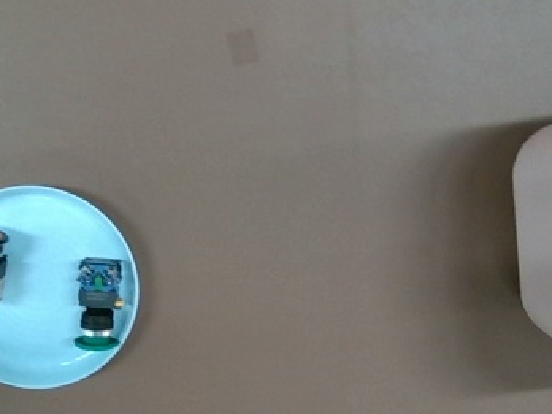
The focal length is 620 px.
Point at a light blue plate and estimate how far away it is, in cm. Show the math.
Location: (19, 345)
Opposite edges: (34, 186), (34, 387)
Apparent span = 387 - 186 = 201 px
True span ~ 18.4 cm
Distance = focal length * true span / apparent span = 620 * 18.4 / 201 = 56.8 cm
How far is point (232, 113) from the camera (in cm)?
54.4
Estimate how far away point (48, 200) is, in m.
0.549
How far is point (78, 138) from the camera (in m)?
0.544
